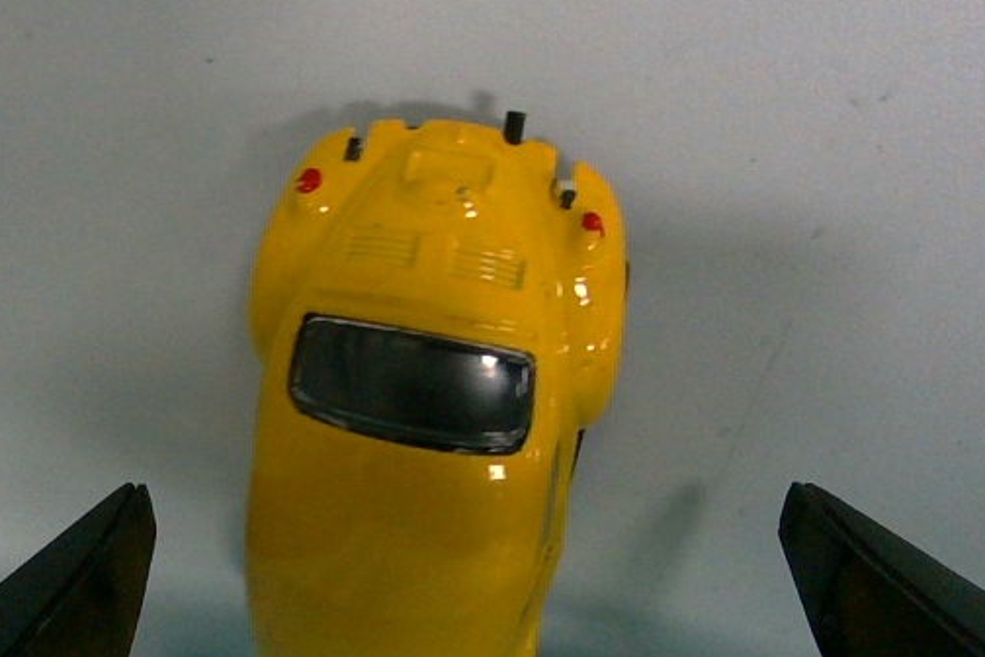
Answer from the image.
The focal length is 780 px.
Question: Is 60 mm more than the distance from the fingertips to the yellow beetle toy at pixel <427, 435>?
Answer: yes

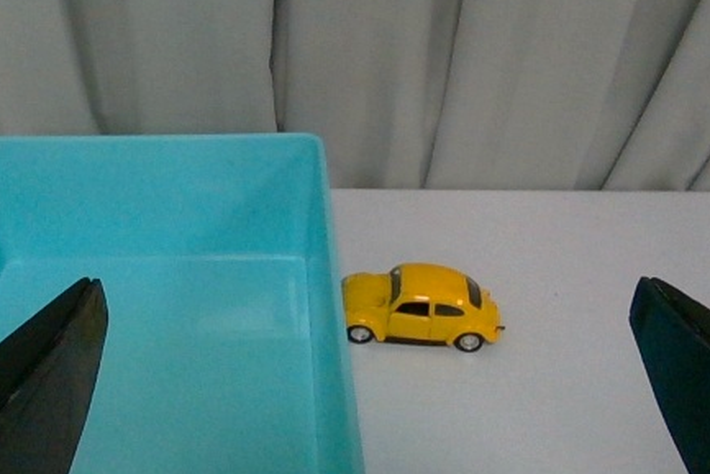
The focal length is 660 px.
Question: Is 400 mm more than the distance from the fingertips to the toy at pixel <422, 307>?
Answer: yes

